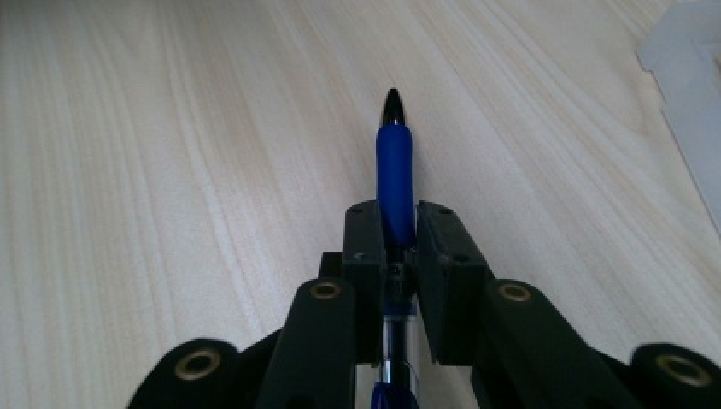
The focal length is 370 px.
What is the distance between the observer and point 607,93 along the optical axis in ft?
0.469

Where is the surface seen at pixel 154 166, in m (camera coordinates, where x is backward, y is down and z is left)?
(-0.142, -0.015, 0.079)

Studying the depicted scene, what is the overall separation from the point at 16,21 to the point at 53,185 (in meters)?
0.100

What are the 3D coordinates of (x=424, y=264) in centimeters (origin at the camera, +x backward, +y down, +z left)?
(-8.2, 1.3, -1.4)

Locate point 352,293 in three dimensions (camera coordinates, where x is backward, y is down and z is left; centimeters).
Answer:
(-6.6, 1.6, 0.1)

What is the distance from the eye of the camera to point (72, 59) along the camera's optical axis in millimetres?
166

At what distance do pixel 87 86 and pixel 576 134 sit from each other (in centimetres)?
20.1

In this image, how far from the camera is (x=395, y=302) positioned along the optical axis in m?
0.085

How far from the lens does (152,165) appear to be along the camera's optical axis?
14.3 centimetres

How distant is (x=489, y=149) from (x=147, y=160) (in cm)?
13.1

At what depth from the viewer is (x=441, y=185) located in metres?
0.132

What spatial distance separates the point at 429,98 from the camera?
0.147 m

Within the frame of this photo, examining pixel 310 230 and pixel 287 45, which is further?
pixel 287 45

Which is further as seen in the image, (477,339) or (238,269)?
(238,269)

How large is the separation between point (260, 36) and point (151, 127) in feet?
0.201

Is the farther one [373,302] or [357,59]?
[357,59]

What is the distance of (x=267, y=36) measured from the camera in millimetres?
165

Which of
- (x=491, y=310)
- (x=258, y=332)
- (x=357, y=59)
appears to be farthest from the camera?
(x=357, y=59)

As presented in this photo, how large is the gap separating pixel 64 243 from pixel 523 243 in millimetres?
161

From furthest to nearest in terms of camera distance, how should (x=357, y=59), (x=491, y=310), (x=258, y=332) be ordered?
1. (x=357, y=59)
2. (x=258, y=332)
3. (x=491, y=310)

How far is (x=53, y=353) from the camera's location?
0.118 meters

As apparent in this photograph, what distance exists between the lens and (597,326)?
0.367 feet
